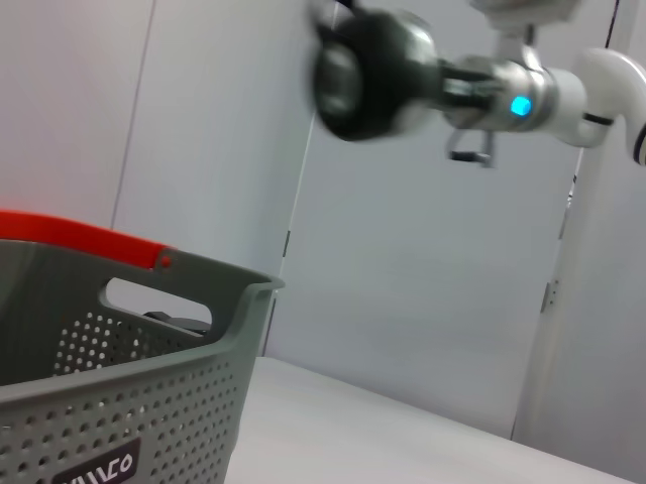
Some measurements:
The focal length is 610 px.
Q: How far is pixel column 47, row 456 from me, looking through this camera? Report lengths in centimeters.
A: 26.7 centimeters
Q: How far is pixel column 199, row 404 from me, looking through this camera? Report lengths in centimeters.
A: 37.3 centimeters
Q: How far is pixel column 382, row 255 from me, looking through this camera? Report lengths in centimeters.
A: 93.8 centimeters
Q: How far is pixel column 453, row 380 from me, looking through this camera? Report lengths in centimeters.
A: 90.2 centimeters
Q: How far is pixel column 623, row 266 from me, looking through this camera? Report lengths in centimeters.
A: 85.2 centimeters
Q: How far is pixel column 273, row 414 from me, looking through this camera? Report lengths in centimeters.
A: 73.5 centimeters
